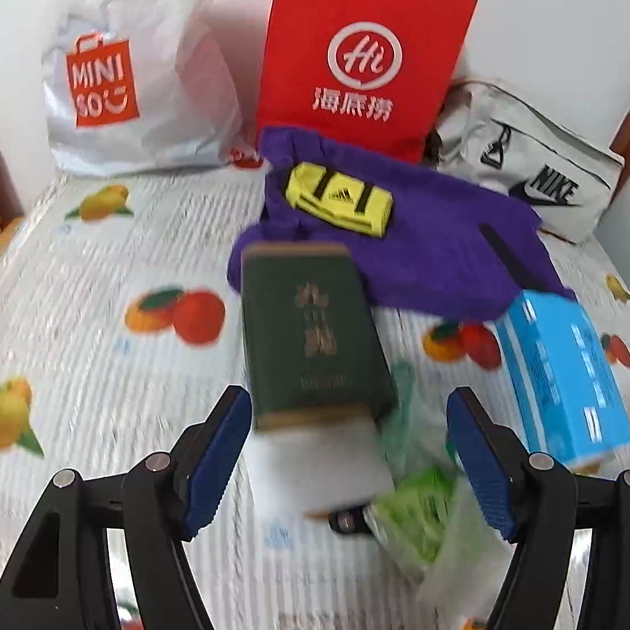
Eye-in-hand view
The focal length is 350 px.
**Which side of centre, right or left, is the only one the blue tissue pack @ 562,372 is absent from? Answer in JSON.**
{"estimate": "left"}

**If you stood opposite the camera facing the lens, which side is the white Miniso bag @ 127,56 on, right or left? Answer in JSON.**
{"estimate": "right"}

